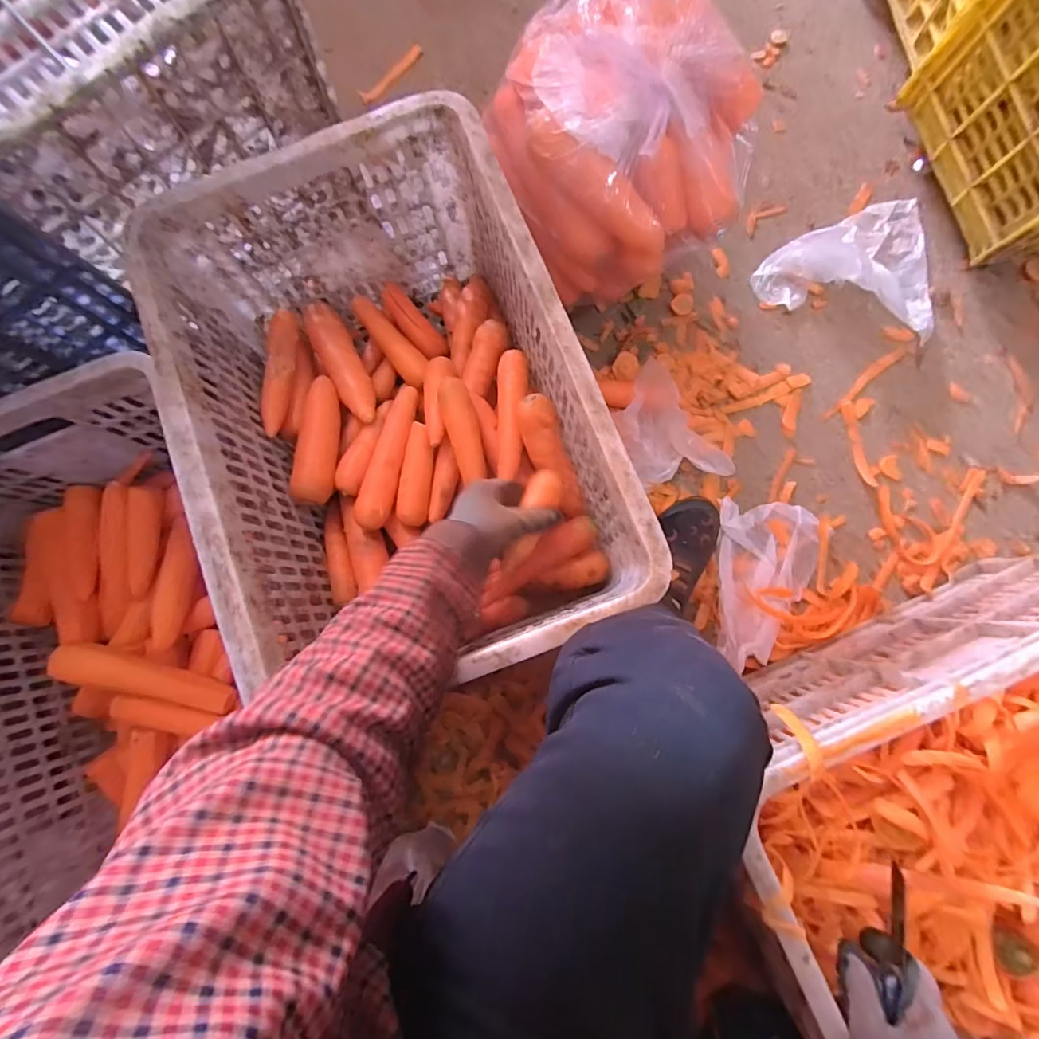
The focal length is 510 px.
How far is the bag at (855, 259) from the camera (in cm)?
70.3
